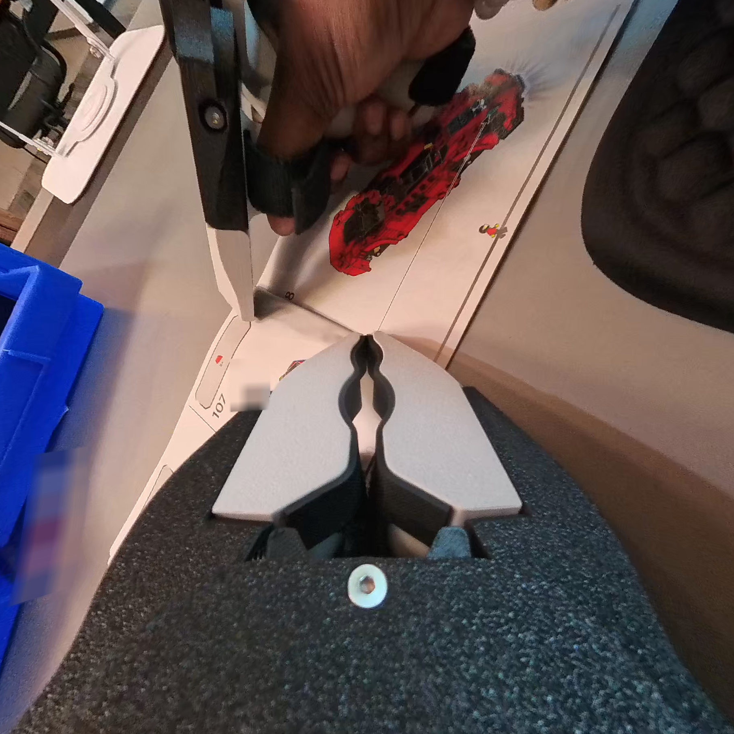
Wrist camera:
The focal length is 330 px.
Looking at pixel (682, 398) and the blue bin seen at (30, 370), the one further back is the blue bin seen at (30, 370).
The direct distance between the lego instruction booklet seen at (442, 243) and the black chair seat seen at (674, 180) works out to 0.07 m.
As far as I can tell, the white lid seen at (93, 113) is 0.37 m from the camera.
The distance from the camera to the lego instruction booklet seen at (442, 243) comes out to 0.14 m.
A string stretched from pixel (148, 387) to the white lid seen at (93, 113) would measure 0.38 m.
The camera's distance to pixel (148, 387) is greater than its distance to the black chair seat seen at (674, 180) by 0.13 m.
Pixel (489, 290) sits 0.13 m from the camera.
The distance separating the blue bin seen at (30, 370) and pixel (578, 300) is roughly 0.33 m.
